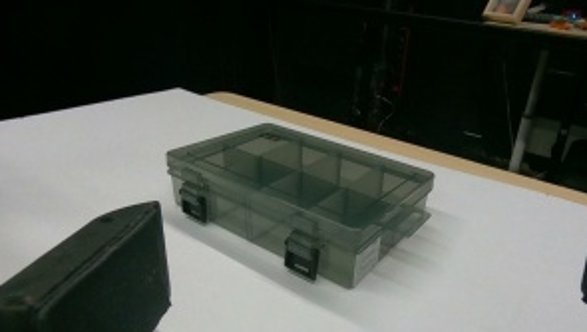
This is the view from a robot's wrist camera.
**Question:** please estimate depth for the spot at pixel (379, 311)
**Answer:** I'd say 27.8 centimeters.

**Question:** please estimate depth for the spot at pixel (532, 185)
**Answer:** I'd say 50.0 centimeters.

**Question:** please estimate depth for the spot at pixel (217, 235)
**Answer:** I'd say 35.9 centimeters.

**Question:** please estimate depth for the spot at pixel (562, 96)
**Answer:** I'd say 146.4 centimeters.

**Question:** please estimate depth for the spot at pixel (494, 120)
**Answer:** I'd say 179.5 centimeters.

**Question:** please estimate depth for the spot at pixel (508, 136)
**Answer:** I'd say 178.5 centimeters.

